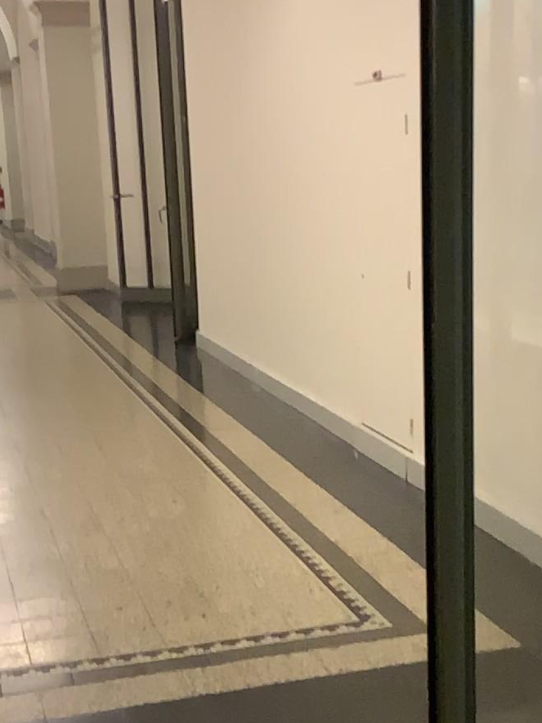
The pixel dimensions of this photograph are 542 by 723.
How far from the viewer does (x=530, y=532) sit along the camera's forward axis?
4526mm

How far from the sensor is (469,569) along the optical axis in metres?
2.93

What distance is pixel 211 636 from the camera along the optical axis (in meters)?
4.01

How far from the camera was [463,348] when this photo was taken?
2798 millimetres

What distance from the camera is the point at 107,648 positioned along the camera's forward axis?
393cm

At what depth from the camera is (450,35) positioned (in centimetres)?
257

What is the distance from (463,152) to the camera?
2.65 metres

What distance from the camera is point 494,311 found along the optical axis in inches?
181
